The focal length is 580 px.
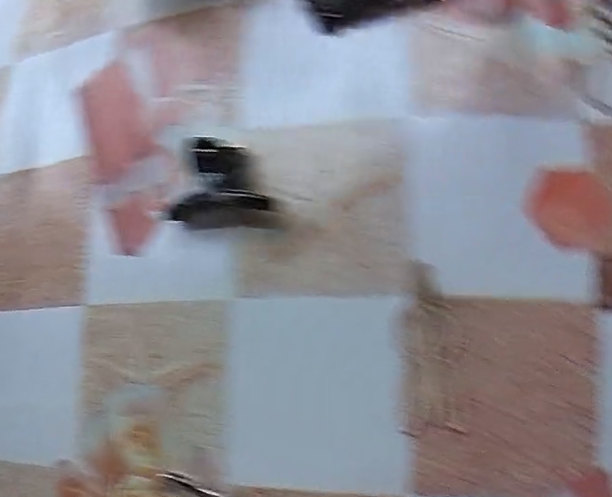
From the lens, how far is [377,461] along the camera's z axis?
0.590ft

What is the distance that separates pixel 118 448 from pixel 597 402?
17.6cm

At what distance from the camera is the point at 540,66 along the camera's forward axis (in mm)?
201

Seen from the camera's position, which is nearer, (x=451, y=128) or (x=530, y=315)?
(x=530, y=315)

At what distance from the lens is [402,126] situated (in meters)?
0.207

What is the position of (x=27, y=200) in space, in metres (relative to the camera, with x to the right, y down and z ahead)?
(-0.125, -0.027, 0.240)

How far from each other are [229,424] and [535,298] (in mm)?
115

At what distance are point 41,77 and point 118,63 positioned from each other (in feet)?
0.150

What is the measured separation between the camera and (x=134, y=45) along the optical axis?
24.7cm

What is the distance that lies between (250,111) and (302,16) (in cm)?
4.9

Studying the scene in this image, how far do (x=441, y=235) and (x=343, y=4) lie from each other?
0.103 m

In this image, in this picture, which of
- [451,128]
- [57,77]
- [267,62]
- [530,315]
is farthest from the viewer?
[57,77]

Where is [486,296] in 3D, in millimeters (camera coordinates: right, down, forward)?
(60, 14, 185)

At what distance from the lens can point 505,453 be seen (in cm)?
17.1

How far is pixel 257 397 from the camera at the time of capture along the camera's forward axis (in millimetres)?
195

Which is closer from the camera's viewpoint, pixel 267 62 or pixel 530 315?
pixel 530 315

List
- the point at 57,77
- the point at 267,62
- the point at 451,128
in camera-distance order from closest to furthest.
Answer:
the point at 451,128, the point at 267,62, the point at 57,77

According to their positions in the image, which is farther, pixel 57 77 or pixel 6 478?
pixel 57 77

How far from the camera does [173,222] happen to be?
219 mm

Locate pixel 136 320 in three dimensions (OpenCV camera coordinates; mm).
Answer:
(-65, 26, 213)

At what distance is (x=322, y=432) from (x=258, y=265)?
6.3cm

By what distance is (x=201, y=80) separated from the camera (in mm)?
232

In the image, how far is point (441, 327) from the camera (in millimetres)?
186
